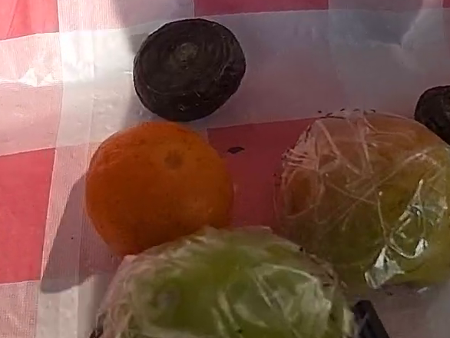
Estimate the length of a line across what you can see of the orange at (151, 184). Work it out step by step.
True size ~ 3.9 cm
Endpoints: (86, 204), (224, 163)
Size in the image = sqrt((224 - 86)**2 + (204 - 163)**2) = 144 px
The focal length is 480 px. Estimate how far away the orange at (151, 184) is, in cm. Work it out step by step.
Depth = focal length * true size / size in the image = 480 * 3.9 / 144 = 13.0 cm
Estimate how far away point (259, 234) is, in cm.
10.1
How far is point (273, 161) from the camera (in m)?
0.162
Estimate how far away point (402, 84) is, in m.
0.186
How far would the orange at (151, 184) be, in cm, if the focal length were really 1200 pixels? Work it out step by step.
Depth = focal length * true size / size in the image = 1200 * 3.9 / 144 = 32.5 cm
